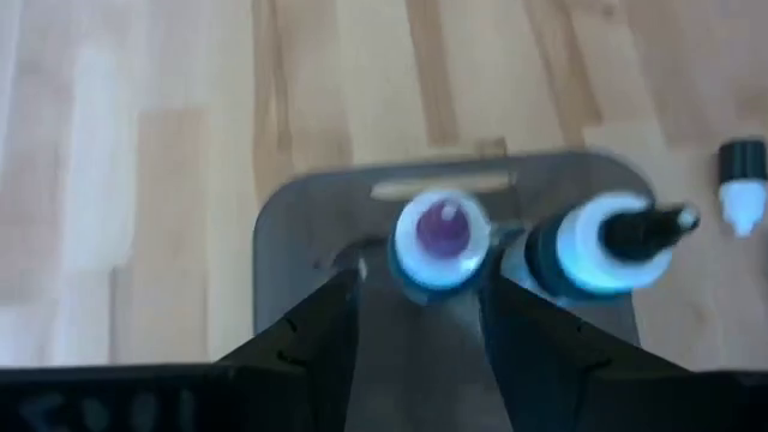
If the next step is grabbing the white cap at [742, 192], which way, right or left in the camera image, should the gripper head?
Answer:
right
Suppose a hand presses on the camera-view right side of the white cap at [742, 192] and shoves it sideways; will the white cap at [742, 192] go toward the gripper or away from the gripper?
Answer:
toward the gripper
